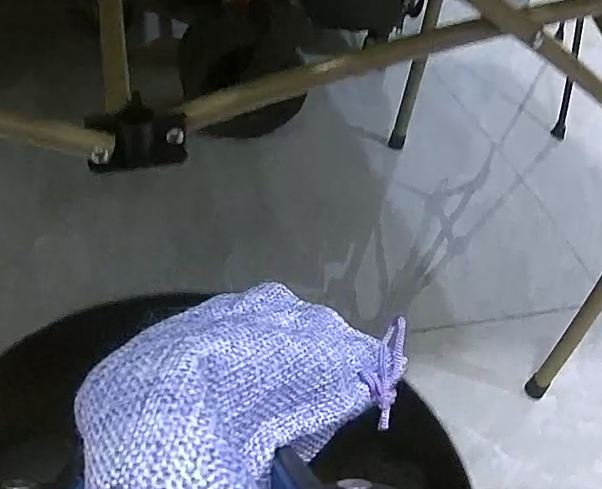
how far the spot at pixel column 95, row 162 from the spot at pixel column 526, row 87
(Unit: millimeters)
roughly 1083mm
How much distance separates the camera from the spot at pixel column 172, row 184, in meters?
roughly 0.754m
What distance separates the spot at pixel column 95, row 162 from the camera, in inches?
roughly 11.1in
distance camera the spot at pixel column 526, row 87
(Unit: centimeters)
roughly 117.2cm
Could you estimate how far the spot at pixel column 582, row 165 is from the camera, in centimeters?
roughly 100.2cm
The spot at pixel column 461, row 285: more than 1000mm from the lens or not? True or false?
false
